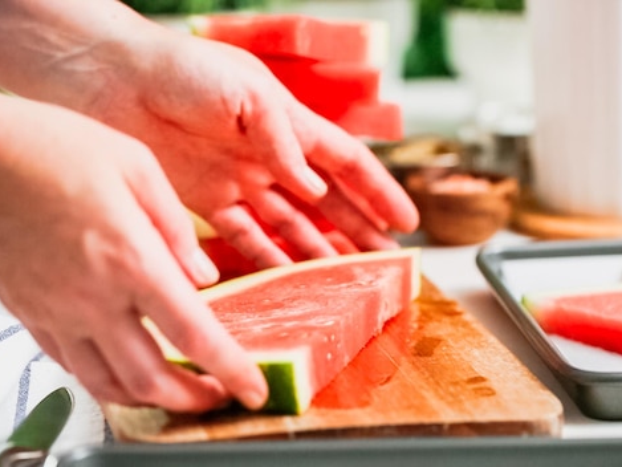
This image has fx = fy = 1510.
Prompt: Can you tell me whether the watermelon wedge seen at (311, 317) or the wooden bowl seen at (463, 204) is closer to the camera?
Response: watermelon wedge

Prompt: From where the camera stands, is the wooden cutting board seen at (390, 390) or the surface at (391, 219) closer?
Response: wooden cutting board seen at (390, 390)

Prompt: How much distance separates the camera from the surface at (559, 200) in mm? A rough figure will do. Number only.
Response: 1101

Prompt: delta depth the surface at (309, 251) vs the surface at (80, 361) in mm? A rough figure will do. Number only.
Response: 248

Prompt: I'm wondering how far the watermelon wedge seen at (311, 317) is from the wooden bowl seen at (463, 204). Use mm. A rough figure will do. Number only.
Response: 260

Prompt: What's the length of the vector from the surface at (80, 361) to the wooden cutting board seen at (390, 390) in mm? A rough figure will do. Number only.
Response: 159

